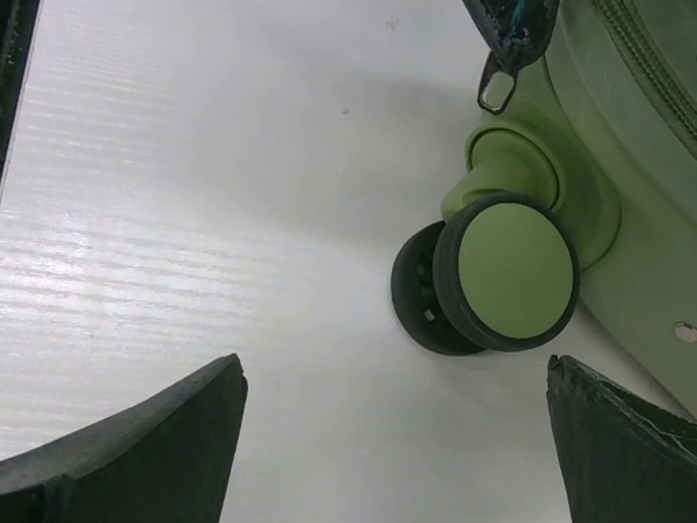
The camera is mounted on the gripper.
Prompt: Placing a thin print of this photo face up on a lightbox and looking down, which side would the caster wheel @ x=501, y=305 appear on: right or left?
Response: right

Prompt: Suppose you trimmed away the left half of the picture. Would most of the caster wheel @ x=501, y=305 remain?
Response: yes

